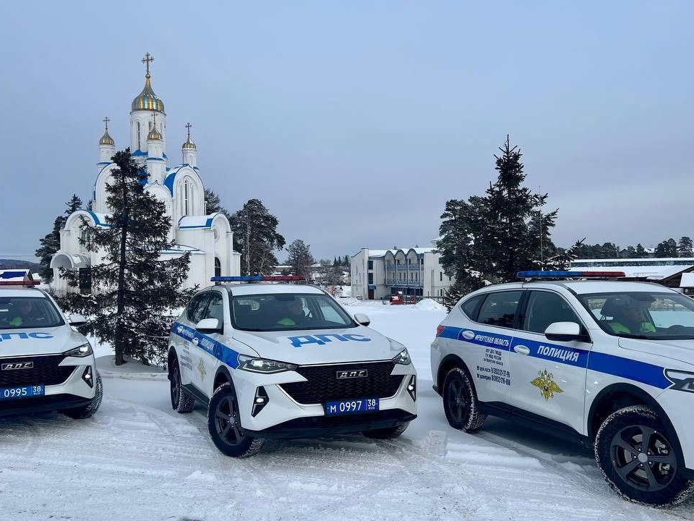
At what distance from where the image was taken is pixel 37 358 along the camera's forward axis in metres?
6.65

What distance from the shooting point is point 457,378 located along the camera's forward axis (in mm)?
7132

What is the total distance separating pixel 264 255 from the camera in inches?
2932

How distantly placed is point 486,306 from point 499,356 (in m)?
0.81

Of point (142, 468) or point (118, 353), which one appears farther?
point (118, 353)

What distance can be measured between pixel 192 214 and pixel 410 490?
53.4m

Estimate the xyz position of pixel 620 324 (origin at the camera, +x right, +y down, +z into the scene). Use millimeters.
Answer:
(2430, 569, 5381)

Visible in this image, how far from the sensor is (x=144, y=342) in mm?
13411

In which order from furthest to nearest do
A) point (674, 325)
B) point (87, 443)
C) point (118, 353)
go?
1. point (118, 353)
2. point (87, 443)
3. point (674, 325)

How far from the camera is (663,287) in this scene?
615cm

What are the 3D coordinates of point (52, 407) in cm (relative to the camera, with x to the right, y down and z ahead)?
(-325, 162, 666)

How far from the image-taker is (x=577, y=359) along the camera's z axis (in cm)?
529

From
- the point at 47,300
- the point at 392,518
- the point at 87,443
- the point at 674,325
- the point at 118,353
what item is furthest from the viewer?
the point at 118,353

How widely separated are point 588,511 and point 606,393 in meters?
0.93

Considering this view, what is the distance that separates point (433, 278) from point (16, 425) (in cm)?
7107

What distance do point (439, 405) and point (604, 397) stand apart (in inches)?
144

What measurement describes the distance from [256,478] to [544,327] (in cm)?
309

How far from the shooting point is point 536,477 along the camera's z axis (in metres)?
5.38

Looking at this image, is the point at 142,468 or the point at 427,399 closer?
the point at 142,468

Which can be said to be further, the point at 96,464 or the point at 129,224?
the point at 129,224

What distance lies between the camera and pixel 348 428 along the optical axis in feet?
18.4

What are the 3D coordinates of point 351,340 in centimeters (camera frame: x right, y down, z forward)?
(5, 82, 623)

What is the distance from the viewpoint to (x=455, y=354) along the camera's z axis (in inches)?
282
